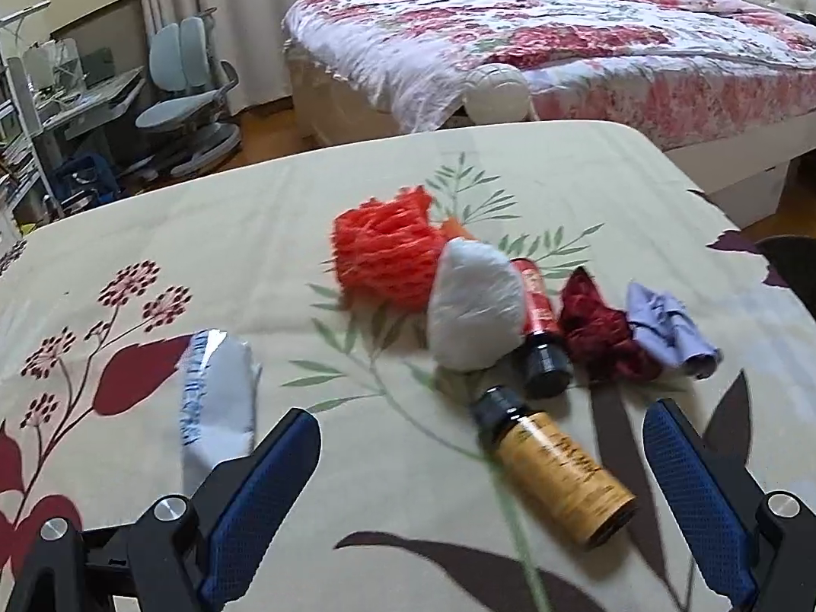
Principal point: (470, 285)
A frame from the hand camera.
<question>Give me the signed offset of the dark red scrap from the camera along each of the axes x right, y down, z forward, in inches.</question>
<answer>(2.1, 0.7, 8.0)</answer>
<question>What is the position of the white wrapper in inches, measured from the camera along the axes x right, y down, z forward?</question>
<answer>(-4.3, 1.8, 6.8)</answer>
<question>Camera-frame coordinates of the white crumpled wad (x right, y down, z forward), in inches?</question>
<answer>(0.0, 0.4, 7.1)</answer>
<question>Estimate the offset from the camera to the orange-brown bottle in inches, expressed along x right, y down, z forward.</question>
<answer>(1.0, 2.5, 5.8)</answer>
